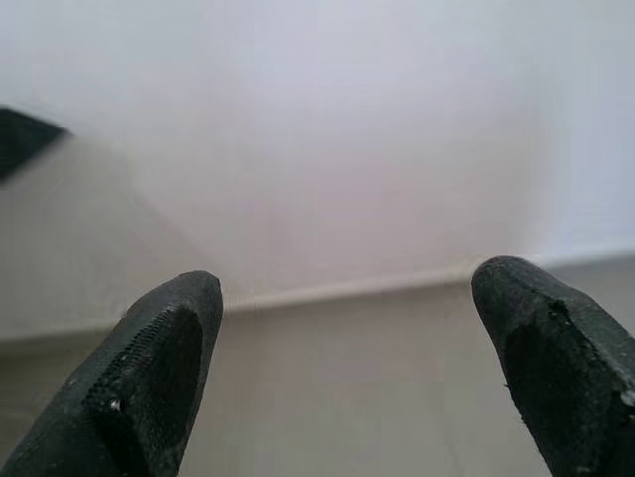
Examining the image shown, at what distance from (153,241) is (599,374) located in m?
0.957

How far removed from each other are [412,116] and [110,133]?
1.942ft

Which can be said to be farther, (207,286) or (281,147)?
(281,147)

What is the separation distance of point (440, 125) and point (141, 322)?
818 mm

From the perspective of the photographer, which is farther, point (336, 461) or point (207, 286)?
point (336, 461)

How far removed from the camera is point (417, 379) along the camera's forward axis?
2.818ft

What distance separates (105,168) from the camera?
815 millimetres

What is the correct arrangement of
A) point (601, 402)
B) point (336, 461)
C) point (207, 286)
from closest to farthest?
point (601, 402)
point (207, 286)
point (336, 461)

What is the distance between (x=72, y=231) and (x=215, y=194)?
13.20 inches

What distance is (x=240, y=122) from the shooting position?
2.565 ft

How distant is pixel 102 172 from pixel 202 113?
0.813 ft

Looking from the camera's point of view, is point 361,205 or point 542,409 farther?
point 361,205

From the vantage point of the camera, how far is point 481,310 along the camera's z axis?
0.101 meters

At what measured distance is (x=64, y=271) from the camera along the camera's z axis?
953 mm

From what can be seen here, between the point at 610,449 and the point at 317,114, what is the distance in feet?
2.517

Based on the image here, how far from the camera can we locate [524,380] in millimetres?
80

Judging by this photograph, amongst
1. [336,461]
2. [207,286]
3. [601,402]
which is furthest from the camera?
[336,461]

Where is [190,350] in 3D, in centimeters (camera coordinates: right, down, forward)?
(-2.5, 2.3, 7.9)

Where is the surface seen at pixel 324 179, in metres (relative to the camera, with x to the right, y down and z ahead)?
(0.015, -0.115, 0.854)

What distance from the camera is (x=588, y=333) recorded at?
6.5cm

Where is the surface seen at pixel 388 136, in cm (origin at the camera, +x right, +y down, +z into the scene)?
(14.2, -19.6, 81.2)

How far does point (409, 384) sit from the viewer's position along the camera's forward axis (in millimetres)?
855

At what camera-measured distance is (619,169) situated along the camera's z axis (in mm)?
871
